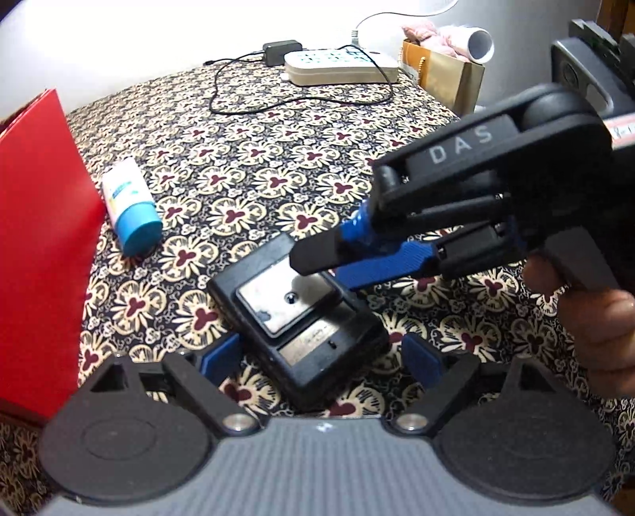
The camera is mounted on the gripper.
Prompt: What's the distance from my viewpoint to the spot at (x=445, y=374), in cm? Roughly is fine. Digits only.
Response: 8

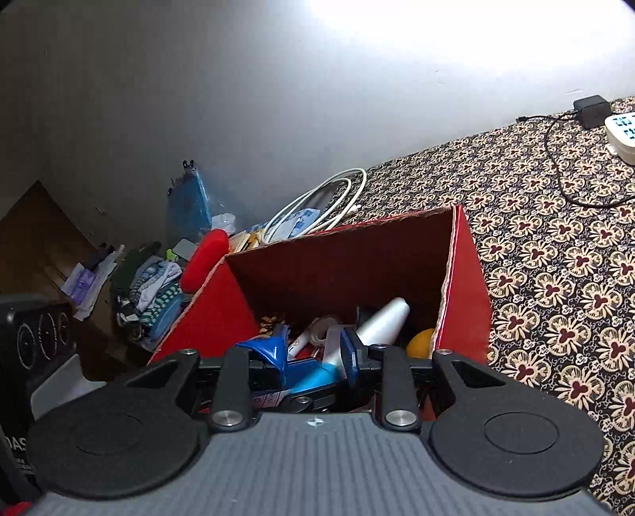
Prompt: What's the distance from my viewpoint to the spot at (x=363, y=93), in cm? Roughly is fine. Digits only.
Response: 51

